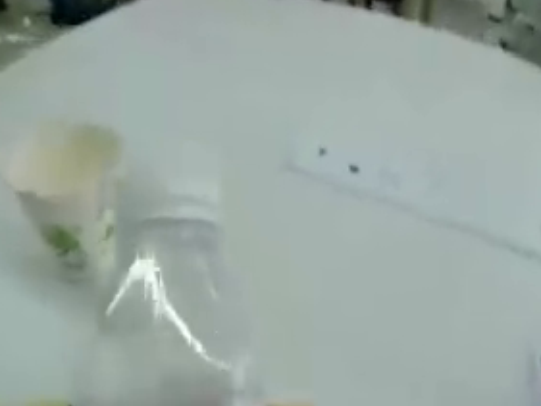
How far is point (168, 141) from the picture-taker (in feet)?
1.167

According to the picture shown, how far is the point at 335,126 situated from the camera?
0.399 meters

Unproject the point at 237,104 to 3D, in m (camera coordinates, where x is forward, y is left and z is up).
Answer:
(0.416, 0.031, 0.102)

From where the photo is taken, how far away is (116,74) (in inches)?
18.38

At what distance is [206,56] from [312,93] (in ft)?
0.524

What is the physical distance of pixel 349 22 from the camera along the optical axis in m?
0.694

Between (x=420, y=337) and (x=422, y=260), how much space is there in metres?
0.063

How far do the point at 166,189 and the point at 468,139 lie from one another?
327 mm

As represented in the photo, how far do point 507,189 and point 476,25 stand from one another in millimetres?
2482

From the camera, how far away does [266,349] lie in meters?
0.215

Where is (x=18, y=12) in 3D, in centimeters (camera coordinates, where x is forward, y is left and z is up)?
(354.5, 263.0, 222.0)

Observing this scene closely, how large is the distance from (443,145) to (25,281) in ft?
1.296

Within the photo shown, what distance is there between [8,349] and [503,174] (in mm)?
449

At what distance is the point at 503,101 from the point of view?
0.520 meters

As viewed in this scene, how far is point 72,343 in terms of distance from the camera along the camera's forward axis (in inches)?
7.90

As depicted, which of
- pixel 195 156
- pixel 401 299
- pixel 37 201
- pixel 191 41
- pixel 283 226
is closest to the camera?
pixel 37 201

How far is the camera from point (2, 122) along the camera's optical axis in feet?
1.231

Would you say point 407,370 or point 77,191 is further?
point 407,370

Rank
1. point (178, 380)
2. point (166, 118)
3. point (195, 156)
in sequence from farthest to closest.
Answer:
point (166, 118), point (195, 156), point (178, 380)

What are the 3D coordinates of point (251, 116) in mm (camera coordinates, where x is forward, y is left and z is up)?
(399, 17, 86)

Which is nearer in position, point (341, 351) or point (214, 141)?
point (341, 351)

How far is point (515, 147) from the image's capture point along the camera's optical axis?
0.421 metres
